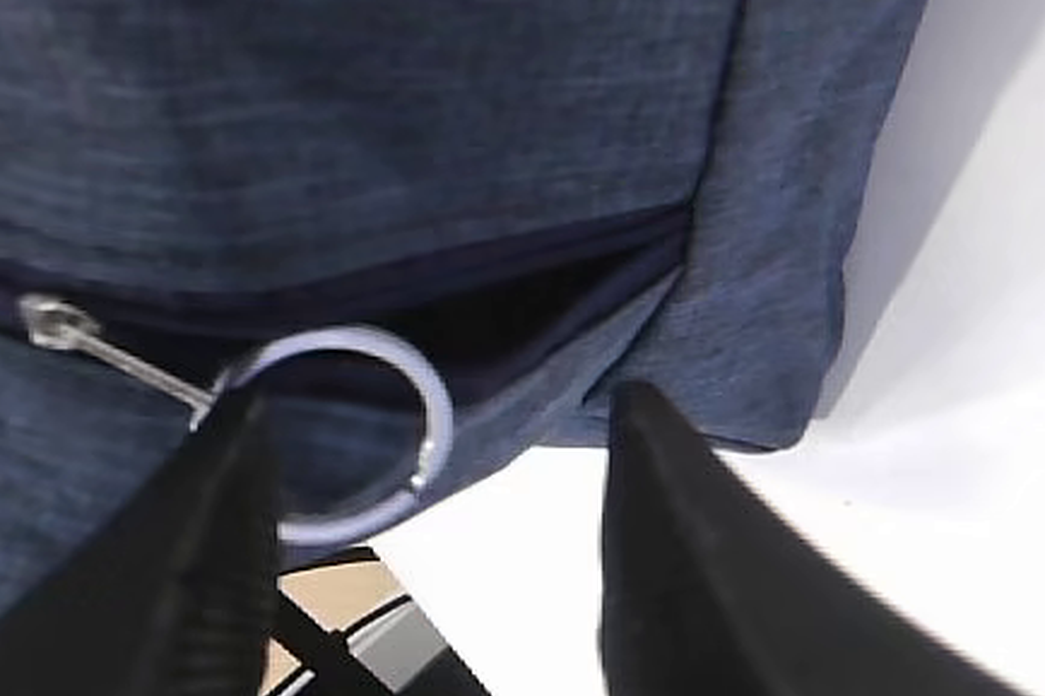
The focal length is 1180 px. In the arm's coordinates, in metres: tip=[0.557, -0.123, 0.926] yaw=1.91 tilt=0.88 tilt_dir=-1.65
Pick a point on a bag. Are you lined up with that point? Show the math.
Bag: pixel (227, 22)
Going straight down, the gripper lands at: (1026, 287)
Offset right in the picture ≈ -0.022 m
Offset up in the picture ≈ 0.046 m
Picture right, in the arm's axes = (cos(yaw), sin(yaw)) = (cos(1.91), sin(1.91)) = (-0.333, 0.943)
Picture up, in the arm's axes = (-sin(yaw), cos(yaw)) = (-0.943, -0.333)
Move = offset right × picture right + offset up × picture up = -0.022 × (-0.333, 0.943) + 0.046 × (-0.943, -0.333) = (-0.036, -0.036) m
Goal = tip + move = (0.557, -0.123) + (-0.036, -0.036) = (0.521, -0.159) m
Distance to move = √((-0.036)² + (-0.036)²) = 0.051 m
Lined up (within 0.02 m)? 0.051 ≥ 0.02, so no
